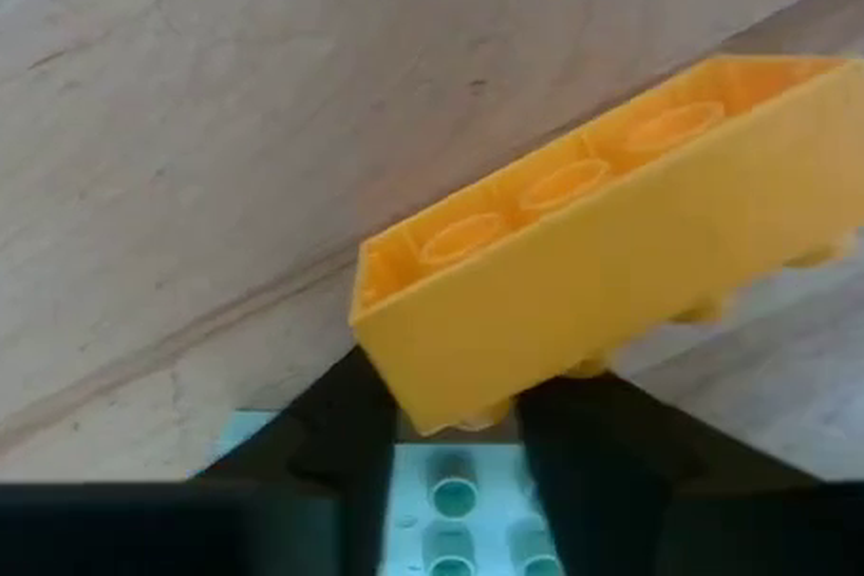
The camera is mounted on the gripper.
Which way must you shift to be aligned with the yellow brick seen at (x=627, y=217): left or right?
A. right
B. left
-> A. right
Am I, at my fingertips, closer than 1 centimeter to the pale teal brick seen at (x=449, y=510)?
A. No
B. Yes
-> A. No
